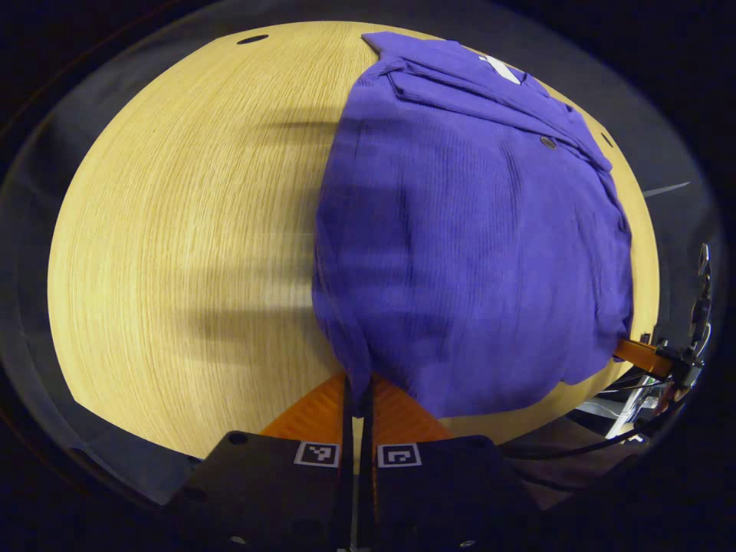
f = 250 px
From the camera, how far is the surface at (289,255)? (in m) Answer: around 0.14 m
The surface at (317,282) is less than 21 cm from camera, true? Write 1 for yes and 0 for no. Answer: 1
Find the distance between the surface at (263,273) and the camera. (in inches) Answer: around 6 in
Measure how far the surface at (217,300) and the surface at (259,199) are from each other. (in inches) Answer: around 3 in
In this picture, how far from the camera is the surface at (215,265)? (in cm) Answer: around 14 cm
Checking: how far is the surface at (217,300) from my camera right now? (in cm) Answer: around 13 cm
